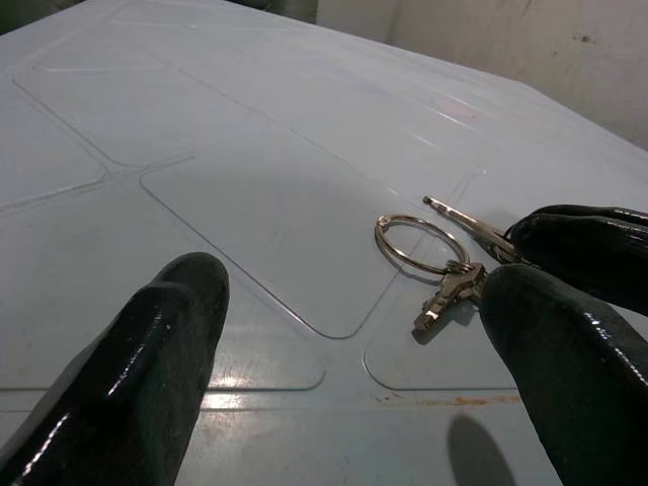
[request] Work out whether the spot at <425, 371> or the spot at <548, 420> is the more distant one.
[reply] The spot at <425, 371>
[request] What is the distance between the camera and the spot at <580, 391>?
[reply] Roughly 0.068 metres
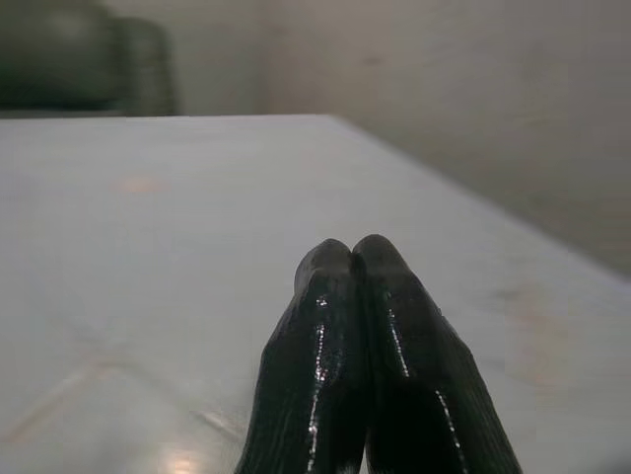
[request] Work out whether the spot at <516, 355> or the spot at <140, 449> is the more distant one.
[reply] The spot at <516, 355>
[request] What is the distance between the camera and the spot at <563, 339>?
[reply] Roughly 0.227 metres
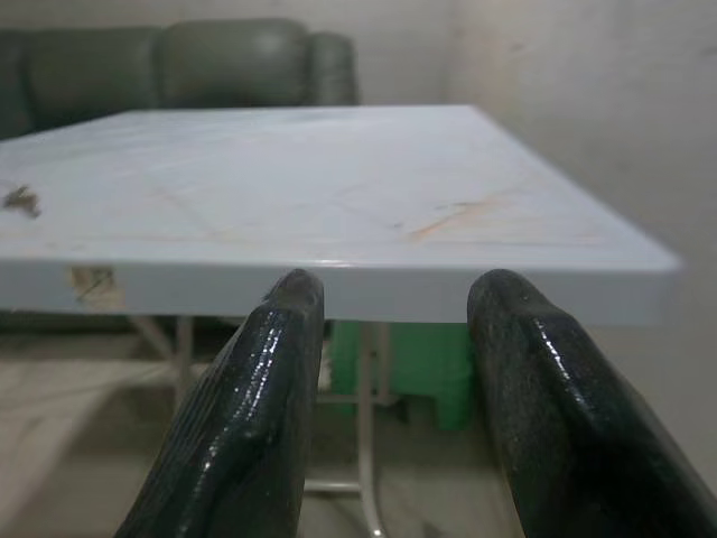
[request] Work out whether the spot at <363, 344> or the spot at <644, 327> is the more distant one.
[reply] The spot at <363, 344>
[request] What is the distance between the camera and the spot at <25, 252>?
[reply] Roughly 0.300 metres
